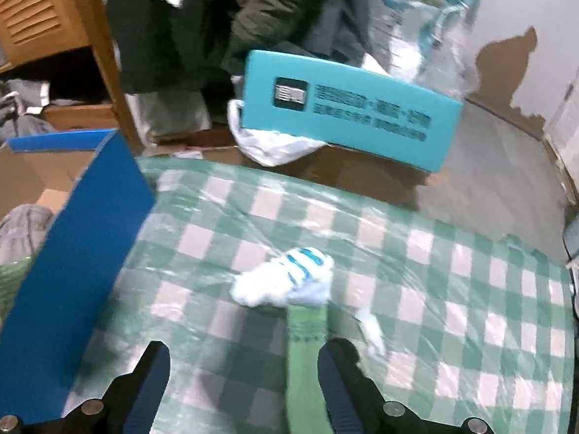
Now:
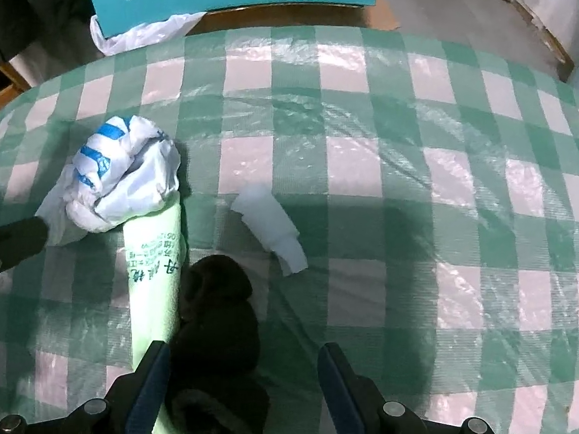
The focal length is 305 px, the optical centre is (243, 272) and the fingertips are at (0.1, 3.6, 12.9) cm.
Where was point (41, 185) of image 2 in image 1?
[215, 252]
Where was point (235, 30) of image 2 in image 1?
[368, 200]
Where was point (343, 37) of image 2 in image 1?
[424, 226]
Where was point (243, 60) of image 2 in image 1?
[369, 225]
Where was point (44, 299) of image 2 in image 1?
[213, 334]
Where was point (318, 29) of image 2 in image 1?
[413, 217]
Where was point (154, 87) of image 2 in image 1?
[313, 219]
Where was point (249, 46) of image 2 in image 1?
[374, 215]
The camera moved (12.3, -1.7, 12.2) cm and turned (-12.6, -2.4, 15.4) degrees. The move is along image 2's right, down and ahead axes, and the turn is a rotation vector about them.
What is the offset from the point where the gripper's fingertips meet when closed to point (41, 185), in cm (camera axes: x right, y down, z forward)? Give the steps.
In image 1: (215, 252)
Lens distortion: too large to triangulate
Depth by eye: about 18.4 cm
Right of the camera: about -15.1 cm
Down from the camera: about -6.5 cm
From the fingertips = (right, down, depth) - fingertips = (-15.1, -6.5, 18.4) - (0.1, 3.6, 12.9) = (-15.2, -10.1, 5.5) cm
If I closed now, would that point be between the fingertips? no
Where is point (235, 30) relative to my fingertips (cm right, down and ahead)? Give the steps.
In image 1: (368, 200)
Lens distortion: too large to triangulate
Depth by eye: about 16.1 cm
Right of the camera: about -0.6 cm
Down from the camera: about -16.7 cm
From the fingertips = (right, down, depth) - fingertips = (-0.6, -16.7, 16.1) - (0.1, 3.6, 12.9) = (-0.7, -20.3, 3.2) cm
If I closed now, would that point be between the fingertips? no
